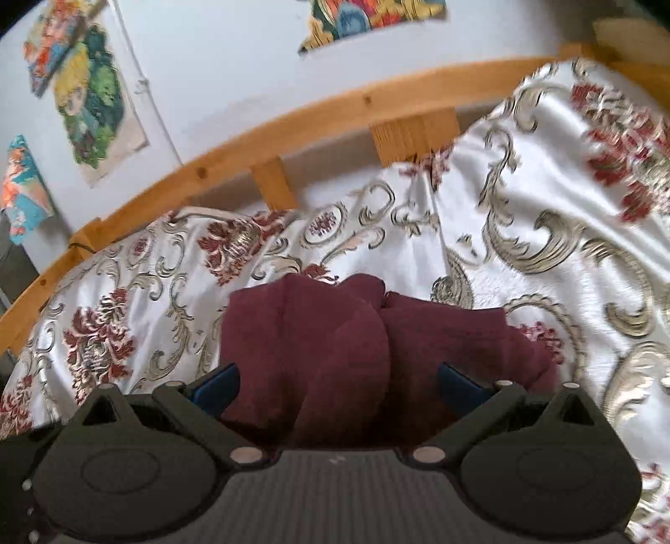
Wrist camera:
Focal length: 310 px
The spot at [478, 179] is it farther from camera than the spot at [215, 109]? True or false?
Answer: False
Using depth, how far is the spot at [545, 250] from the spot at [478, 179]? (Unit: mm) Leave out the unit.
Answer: 105
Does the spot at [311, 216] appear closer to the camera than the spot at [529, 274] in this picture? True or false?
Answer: False
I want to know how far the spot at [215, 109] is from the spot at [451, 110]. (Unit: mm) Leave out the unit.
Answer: 382
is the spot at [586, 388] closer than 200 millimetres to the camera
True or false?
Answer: True
